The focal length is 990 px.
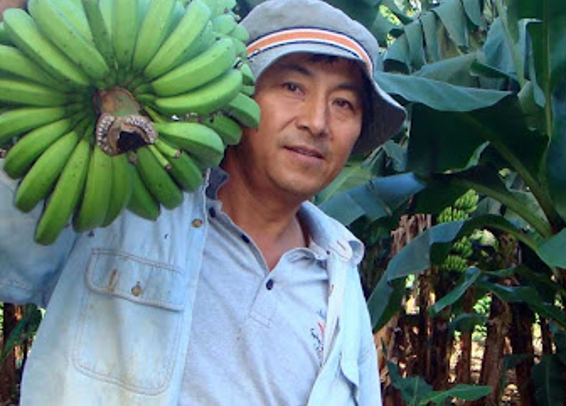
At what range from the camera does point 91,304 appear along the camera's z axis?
1.62m

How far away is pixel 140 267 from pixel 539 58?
287 centimetres

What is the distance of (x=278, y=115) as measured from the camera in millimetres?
1777

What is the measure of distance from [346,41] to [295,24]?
0.31ft

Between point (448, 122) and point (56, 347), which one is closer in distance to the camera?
point (56, 347)

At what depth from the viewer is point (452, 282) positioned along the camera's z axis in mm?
7157

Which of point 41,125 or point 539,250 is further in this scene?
point 539,250

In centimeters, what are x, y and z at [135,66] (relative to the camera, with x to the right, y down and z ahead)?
(-21, -19, 144)

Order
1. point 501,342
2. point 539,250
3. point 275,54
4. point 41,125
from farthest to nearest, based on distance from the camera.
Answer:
point 501,342, point 539,250, point 275,54, point 41,125

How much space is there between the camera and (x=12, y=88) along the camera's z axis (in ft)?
4.69

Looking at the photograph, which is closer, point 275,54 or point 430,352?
point 275,54

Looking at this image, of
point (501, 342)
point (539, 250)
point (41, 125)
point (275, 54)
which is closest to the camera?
point (41, 125)

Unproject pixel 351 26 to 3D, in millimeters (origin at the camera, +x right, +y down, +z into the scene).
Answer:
(126, -321, 1831)

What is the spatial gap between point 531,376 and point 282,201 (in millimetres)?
5895

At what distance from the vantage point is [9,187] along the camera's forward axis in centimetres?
156

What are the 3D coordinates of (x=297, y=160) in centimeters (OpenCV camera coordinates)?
(3, -7, 175)

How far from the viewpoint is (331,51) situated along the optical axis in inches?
69.0

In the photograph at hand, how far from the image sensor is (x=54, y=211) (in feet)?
4.79

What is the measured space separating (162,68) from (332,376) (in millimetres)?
619

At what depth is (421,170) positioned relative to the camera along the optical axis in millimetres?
4248

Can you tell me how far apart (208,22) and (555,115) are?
9.76ft

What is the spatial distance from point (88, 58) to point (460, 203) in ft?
15.7

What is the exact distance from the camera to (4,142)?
4.82 ft
